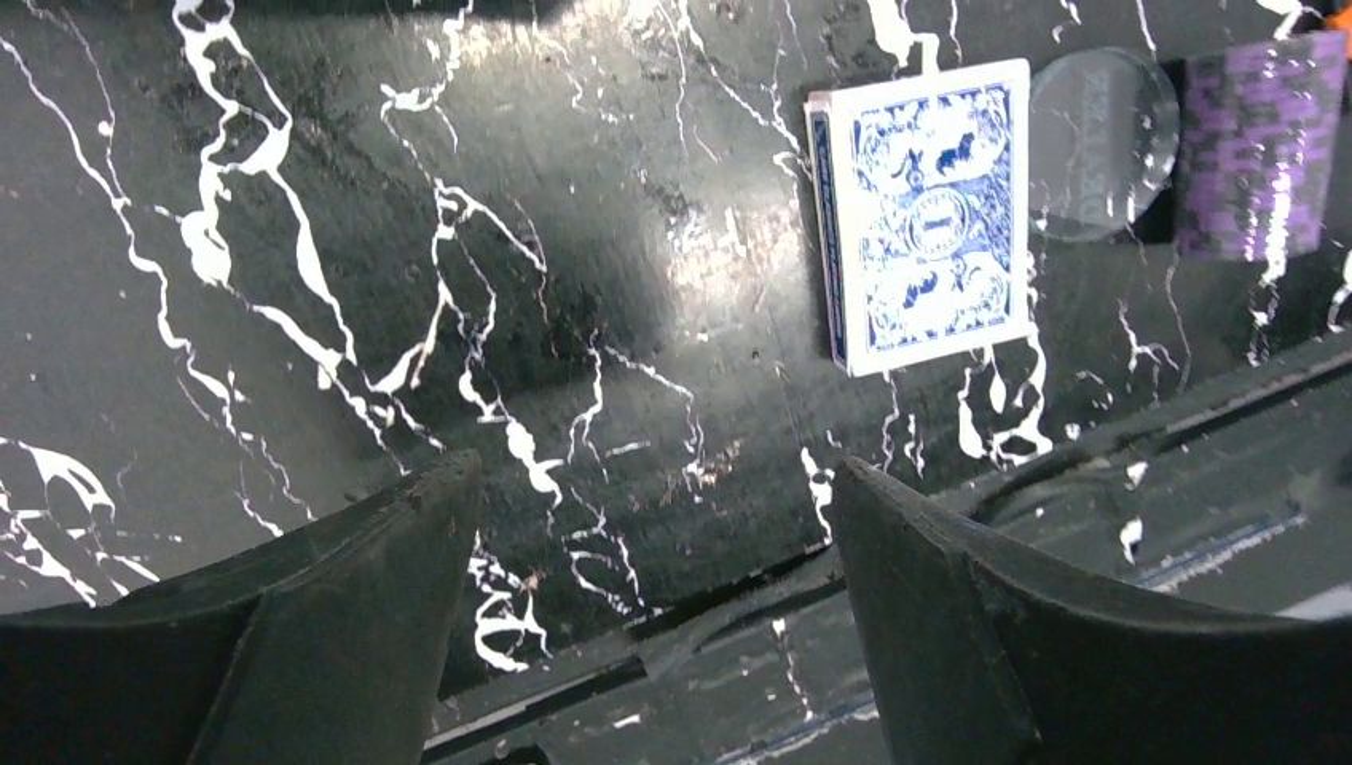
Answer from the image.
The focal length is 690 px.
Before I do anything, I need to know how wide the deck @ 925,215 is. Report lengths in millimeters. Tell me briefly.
The estimated width of the deck @ 925,215 is 68 millimeters.
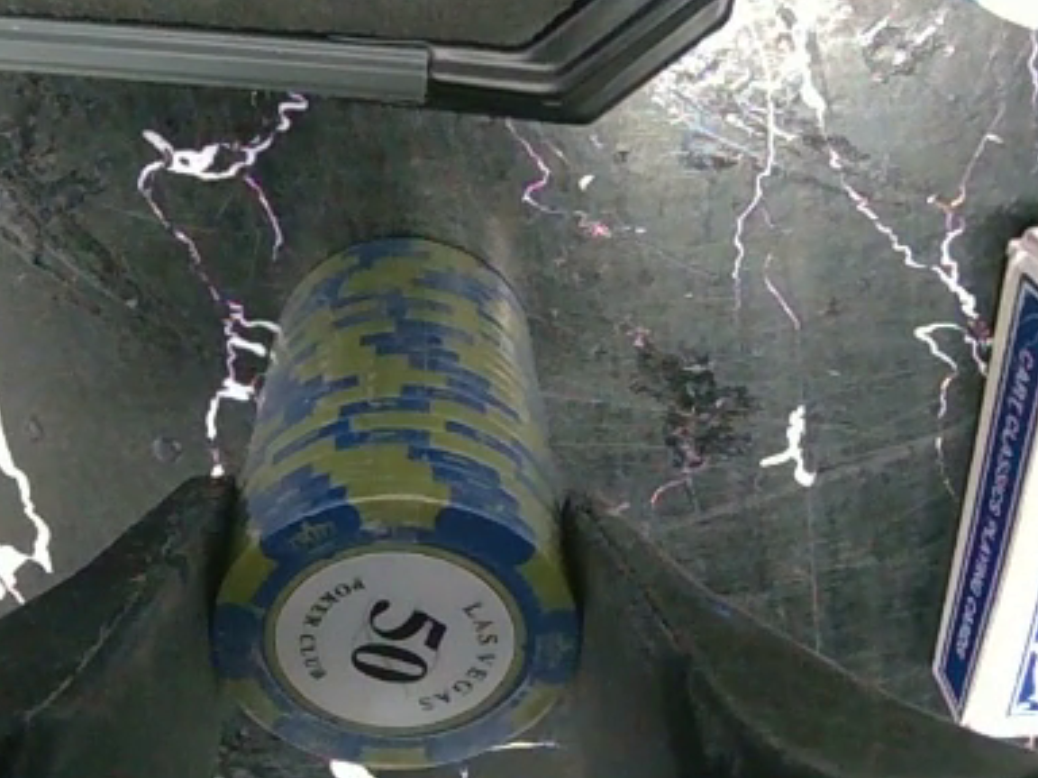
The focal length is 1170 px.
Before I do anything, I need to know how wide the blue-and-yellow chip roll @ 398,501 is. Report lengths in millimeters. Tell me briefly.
The estimated width of the blue-and-yellow chip roll @ 398,501 is 36 millimeters.
